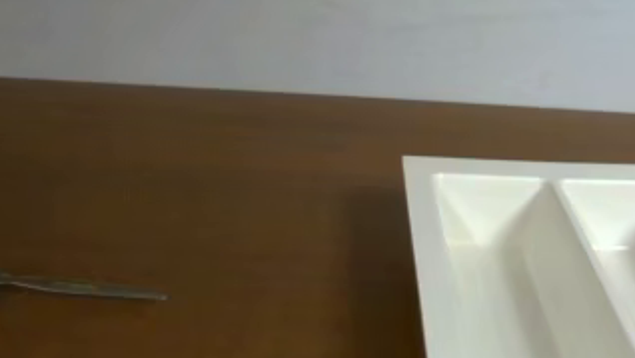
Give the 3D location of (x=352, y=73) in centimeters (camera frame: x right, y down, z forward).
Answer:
(3.4, -10.1, 62.0)

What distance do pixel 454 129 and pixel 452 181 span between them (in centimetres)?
19.4

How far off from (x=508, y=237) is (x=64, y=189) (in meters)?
0.310

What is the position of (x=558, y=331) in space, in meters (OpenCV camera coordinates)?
(0.128, 0.081, 0.337)

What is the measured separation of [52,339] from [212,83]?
348 millimetres

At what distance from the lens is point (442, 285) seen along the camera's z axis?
290mm

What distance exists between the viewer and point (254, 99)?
24.41 inches

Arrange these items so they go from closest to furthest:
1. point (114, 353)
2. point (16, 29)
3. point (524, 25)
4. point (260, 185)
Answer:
point (114, 353), point (260, 185), point (524, 25), point (16, 29)

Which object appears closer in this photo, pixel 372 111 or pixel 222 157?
pixel 222 157

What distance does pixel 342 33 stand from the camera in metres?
0.602

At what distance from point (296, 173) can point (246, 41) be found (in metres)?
0.181

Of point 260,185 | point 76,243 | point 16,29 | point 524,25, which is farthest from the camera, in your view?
point 16,29

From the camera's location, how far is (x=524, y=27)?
0.581 m

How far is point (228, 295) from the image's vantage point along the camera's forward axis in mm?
374

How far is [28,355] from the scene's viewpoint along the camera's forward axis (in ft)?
1.093

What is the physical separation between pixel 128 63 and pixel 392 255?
364 mm

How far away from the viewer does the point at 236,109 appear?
1.971ft

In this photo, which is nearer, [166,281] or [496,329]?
[496,329]

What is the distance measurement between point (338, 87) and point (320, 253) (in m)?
0.259

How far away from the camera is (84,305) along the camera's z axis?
366mm

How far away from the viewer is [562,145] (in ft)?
1.774

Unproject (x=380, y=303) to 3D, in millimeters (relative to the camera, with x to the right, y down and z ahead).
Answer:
(36, 70, 367)

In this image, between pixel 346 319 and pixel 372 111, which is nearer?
pixel 346 319
